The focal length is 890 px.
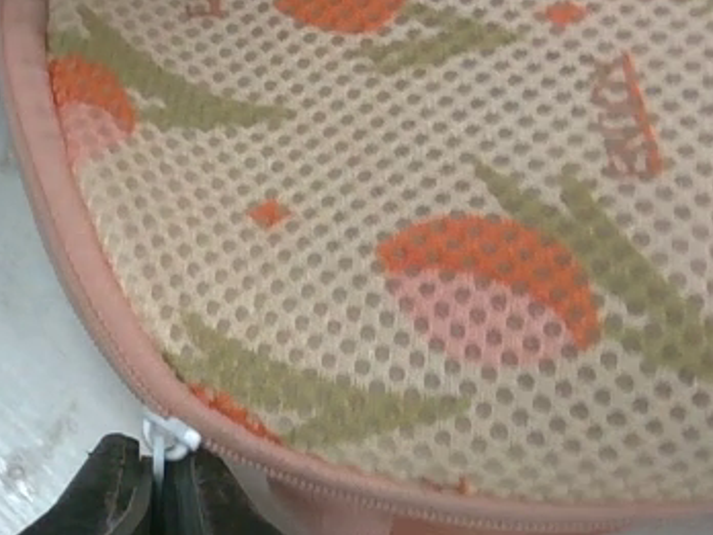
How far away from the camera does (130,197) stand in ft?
0.469

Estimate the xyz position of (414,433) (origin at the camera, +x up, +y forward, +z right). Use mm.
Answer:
(-23, 128, 8)

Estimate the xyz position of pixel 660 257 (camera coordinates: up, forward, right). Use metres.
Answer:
(0.001, 0.134, 0.041)

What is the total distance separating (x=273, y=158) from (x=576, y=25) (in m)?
0.051

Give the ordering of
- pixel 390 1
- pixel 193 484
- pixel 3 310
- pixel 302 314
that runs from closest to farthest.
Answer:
pixel 193 484, pixel 302 314, pixel 390 1, pixel 3 310

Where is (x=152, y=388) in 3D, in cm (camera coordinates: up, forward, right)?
(-1.8, 12.7, -3.0)

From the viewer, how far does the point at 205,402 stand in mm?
128

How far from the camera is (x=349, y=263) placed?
0.453 feet

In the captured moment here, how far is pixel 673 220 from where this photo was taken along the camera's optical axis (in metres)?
0.136

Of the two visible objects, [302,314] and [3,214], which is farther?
[3,214]

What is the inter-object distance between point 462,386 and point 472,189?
31 millimetres

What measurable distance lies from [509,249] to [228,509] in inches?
2.29

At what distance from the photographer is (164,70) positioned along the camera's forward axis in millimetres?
153

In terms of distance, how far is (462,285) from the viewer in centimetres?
13.5

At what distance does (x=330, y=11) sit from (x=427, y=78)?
0.072 ft

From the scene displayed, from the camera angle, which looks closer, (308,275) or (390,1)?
(308,275)

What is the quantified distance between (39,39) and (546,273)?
91 mm

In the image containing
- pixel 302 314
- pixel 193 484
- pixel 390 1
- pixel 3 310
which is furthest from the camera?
pixel 3 310

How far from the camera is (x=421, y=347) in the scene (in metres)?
0.132

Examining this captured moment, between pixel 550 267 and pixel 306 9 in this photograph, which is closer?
pixel 550 267

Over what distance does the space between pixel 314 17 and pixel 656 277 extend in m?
0.070

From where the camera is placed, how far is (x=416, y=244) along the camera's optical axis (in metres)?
0.138

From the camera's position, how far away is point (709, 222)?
136mm
